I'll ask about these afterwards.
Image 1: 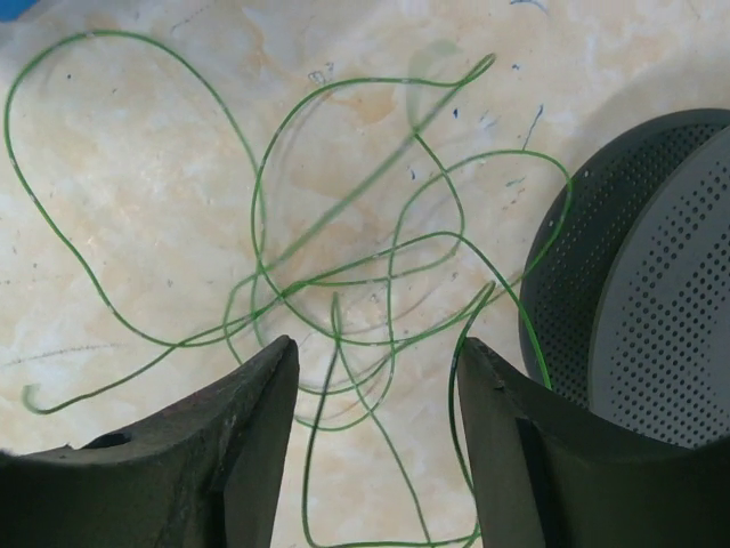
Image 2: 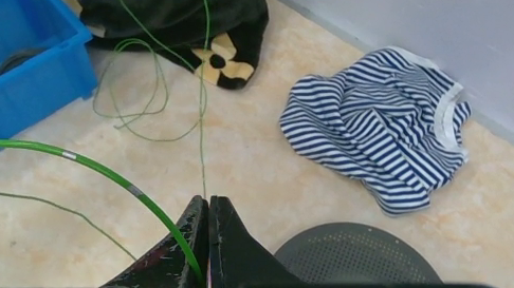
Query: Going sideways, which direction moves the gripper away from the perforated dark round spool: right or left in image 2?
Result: left
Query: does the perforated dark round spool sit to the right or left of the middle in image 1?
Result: right
